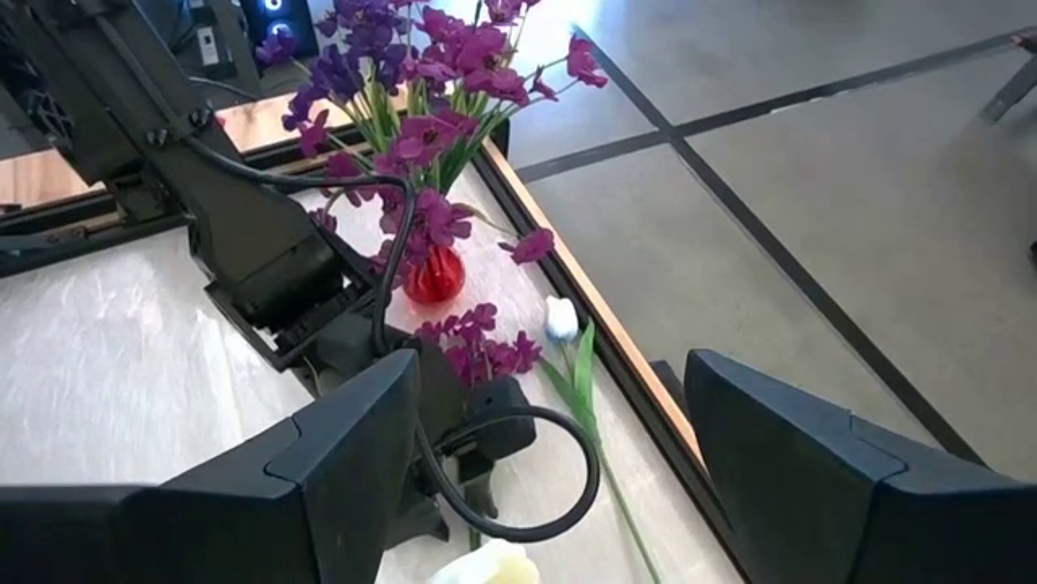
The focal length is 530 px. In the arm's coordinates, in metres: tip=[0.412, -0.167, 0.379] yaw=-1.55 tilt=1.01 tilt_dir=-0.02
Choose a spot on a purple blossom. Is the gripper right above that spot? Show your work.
Purple blossom: pixel (535, 245)
Going straight down, the gripper lands: below the image
Offset right in the image ≈ 0.013 m
Offset up in the image ≈ 0.188 m
Image right, in the arm's axes = (cos(yaw), sin(yaw)) = (cos(-1.55), sin(-1.55)) = (0.021, -1.000)
Image up, in the arm's axes = (-sin(yaw), cos(yaw)) = (1.000, 0.021)
Move = offset right × image right + offset up × image up = 0.013 × (0.021, -1.000) + 0.188 × (1.000, 0.021) = (0.188, -0.009) m
Target = tip + move = (0.412, -0.167) + (0.188, -0.009) = (0.600, -0.176) m
Length of the move = √(0.188² + (-0.009)²) = 0.188 m
Lined up (within 0.02 m)? 0.188 ≥ 0.02, so no
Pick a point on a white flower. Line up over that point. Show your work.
White flower: pixel (563, 323)
Going straight down, the gripper lands: below the image
Offset right in the image ≈ 0.057 m
Offset up in the image ≈ 0.237 m
Image right, in the arm's axes = (cos(yaw), sin(yaw)) = (cos(-1.55), sin(-1.55)) = (0.021, -1.000)
Image up, in the arm's axes = (-sin(yaw), cos(yaw)) = (1.000, 0.021)
Move = offset right × image right + offset up × image up = 0.057 × (0.021, -1.000) + 0.237 × (1.000, 0.021) = (0.238, -0.052) m
Target = tip + move = (0.412, -0.167) + (0.238, -0.052) = (0.650, -0.219) m
Length of the move = √(0.238² + (-0.052)²) = 0.244 m
Lined up before moving (within 0.02 m)? 0.244 ≥ 0.02, so no
